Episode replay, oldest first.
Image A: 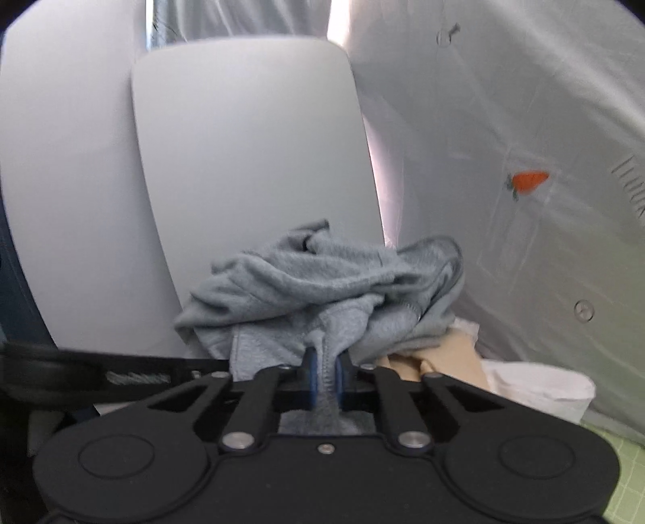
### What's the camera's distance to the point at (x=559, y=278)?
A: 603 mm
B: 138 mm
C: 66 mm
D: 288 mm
D: 288 mm

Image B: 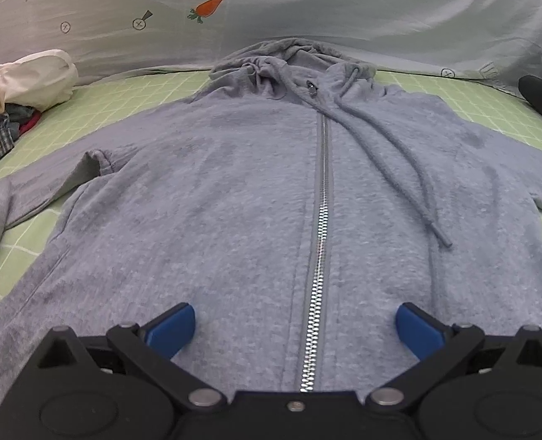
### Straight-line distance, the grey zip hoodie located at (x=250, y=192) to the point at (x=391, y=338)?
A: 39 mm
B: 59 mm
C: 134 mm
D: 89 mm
C: 134 mm

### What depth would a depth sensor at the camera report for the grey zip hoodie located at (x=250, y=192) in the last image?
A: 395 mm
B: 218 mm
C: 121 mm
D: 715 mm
B: 218 mm

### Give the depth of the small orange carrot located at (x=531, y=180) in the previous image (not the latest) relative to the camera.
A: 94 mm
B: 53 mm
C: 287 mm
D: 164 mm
C: 287 mm

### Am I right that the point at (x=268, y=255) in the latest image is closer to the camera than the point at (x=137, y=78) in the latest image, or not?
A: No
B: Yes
B: Yes

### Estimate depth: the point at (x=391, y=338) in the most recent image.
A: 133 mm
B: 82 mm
A: 133 mm

